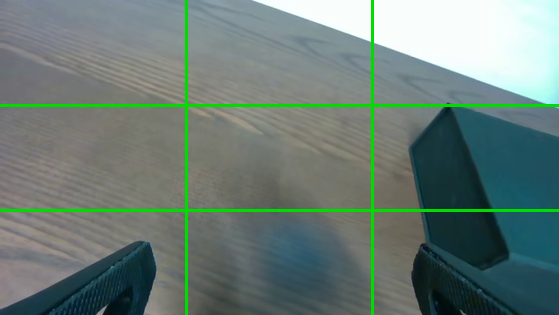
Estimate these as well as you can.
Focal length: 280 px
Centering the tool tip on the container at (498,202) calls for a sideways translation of 18.0 cm to the right.
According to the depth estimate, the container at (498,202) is 23.2 cm from the camera.
